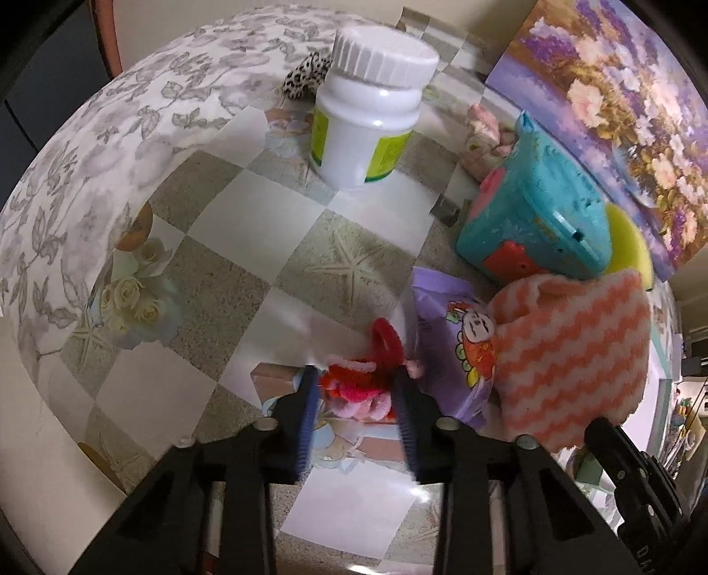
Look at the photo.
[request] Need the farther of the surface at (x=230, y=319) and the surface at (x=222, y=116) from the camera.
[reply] the surface at (x=222, y=116)
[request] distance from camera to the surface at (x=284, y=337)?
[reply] approximately 0.140 m
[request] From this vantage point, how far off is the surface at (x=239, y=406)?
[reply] approximately 0.126 m
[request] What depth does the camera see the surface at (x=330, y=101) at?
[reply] approximately 0.107 m
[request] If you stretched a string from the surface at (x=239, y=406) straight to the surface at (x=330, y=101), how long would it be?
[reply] approximately 0.162 m
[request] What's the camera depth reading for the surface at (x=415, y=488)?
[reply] approximately 0.131 m
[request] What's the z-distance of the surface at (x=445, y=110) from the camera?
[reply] approximately 0.224 m
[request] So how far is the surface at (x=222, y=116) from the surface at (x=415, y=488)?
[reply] approximately 0.309 m
